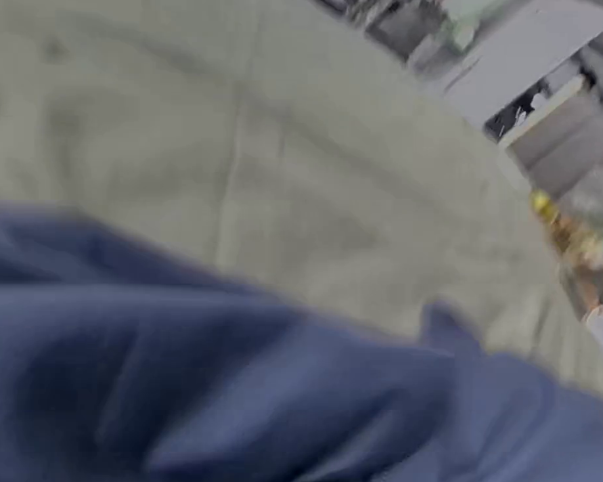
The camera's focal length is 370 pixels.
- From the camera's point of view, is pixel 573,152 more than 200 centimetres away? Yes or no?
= No.
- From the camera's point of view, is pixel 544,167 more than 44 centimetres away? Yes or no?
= Yes.
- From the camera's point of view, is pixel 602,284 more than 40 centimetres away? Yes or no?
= Yes.
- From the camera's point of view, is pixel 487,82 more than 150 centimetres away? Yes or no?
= Yes.
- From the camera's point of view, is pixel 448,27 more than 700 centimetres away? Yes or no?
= No.
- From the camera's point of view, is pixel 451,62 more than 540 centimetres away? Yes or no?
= No.
